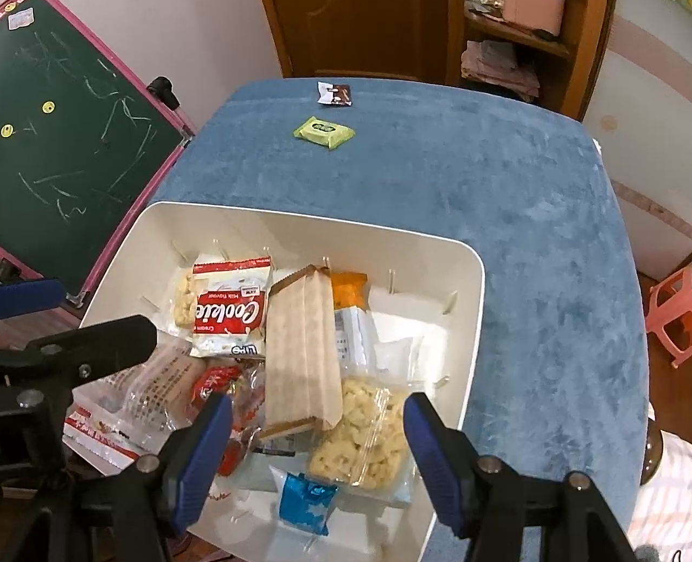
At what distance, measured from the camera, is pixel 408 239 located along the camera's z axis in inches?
9.55

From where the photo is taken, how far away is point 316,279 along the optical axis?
0.245 m

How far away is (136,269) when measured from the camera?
287mm

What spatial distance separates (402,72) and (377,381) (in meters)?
1.618

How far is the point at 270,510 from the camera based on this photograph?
22.0cm

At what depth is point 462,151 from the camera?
0.405 m

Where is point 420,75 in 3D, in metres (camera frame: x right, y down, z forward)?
(0.380, -1.008, 1.367)

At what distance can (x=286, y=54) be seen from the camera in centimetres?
143.2

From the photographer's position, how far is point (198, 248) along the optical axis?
13.40 inches

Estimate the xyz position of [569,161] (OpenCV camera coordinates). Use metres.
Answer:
(0.336, -0.185, 0.391)

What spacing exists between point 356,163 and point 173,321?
0.945 feet

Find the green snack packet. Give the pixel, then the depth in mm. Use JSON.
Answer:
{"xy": [325, 132], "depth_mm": 422}

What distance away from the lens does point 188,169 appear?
0.444 m

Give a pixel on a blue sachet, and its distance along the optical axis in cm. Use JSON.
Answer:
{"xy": [306, 502], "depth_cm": 18.2}

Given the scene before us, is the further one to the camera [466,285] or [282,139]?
[282,139]

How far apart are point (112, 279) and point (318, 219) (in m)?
0.203

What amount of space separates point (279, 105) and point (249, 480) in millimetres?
537

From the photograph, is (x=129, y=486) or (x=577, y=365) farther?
(x=577, y=365)

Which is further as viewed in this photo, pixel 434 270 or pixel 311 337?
pixel 434 270
